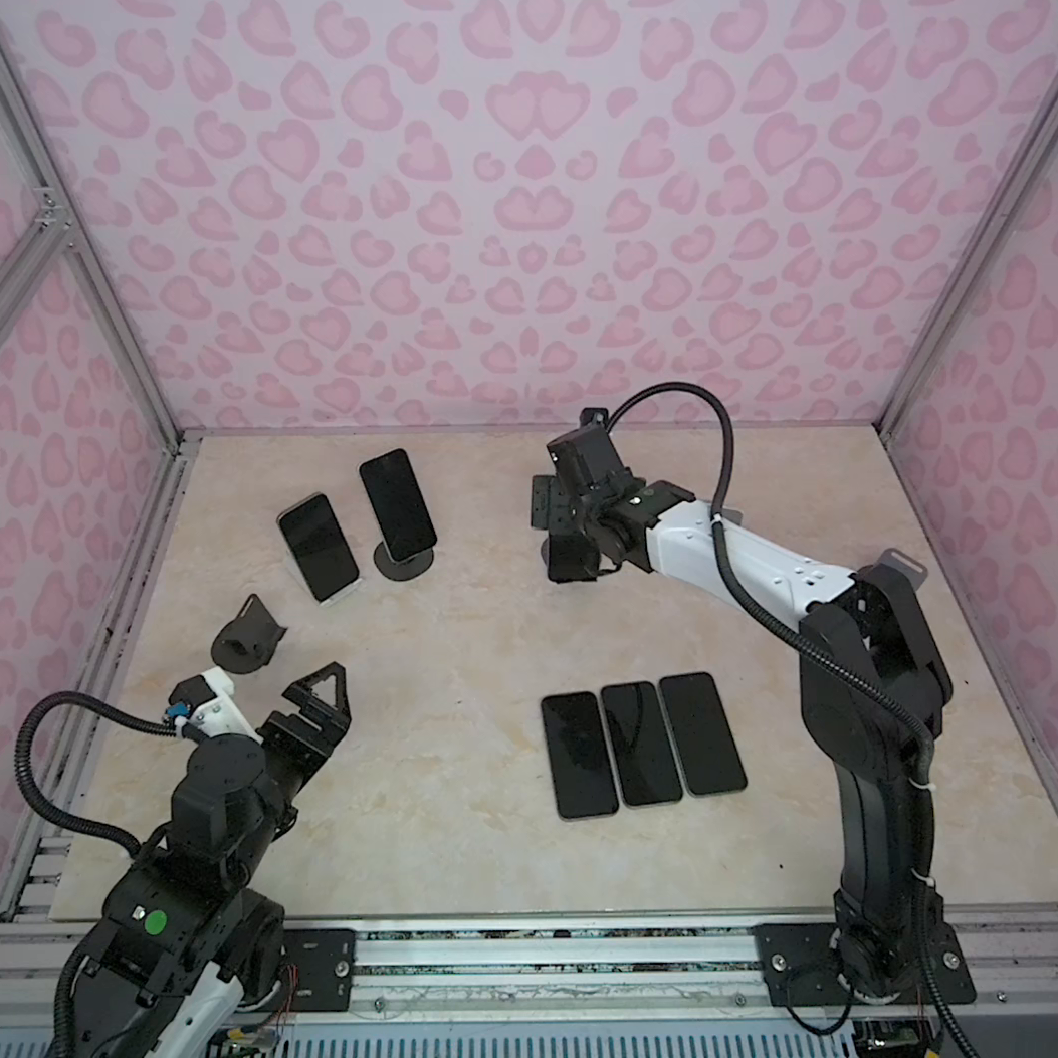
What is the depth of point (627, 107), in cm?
89.0
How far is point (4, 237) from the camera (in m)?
0.865
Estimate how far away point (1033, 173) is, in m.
0.914
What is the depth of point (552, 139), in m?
0.916
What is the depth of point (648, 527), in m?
0.680
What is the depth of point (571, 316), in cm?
110.2
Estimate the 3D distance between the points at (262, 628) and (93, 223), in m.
0.568
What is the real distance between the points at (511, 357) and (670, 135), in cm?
38.1
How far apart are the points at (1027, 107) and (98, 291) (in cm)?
118.4
